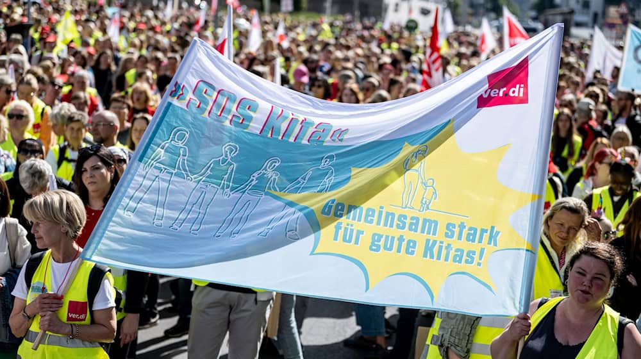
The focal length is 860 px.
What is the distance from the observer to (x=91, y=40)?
722 inches

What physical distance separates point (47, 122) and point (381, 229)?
17.3 feet

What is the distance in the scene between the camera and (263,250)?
3.46m

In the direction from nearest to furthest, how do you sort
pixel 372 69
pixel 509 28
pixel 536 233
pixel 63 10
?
1. pixel 536 233
2. pixel 509 28
3. pixel 372 69
4. pixel 63 10

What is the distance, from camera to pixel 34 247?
197 inches

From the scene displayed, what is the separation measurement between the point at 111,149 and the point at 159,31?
1853 cm

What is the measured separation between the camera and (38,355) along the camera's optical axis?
375cm

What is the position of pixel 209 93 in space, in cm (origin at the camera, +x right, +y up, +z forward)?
(-46, 36, 360)

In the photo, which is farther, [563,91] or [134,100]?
[563,91]

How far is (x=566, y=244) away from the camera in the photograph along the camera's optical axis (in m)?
4.59

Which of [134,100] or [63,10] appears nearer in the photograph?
[134,100]

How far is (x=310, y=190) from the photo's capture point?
356 centimetres

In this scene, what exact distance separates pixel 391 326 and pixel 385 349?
65 cm

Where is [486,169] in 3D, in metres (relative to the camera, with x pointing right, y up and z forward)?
(0.67, 0.04, 3.50)

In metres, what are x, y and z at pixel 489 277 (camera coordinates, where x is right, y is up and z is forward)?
(0.66, -0.39, 3.40)

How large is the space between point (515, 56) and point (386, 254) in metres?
0.99

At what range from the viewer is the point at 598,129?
9.94 metres

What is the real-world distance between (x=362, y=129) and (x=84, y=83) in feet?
20.6

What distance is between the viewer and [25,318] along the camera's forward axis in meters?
3.77

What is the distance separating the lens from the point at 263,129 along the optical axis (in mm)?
3623

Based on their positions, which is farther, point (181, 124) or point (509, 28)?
point (509, 28)

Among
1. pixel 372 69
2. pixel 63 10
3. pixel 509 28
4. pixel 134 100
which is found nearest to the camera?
pixel 134 100

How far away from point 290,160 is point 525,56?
1062mm
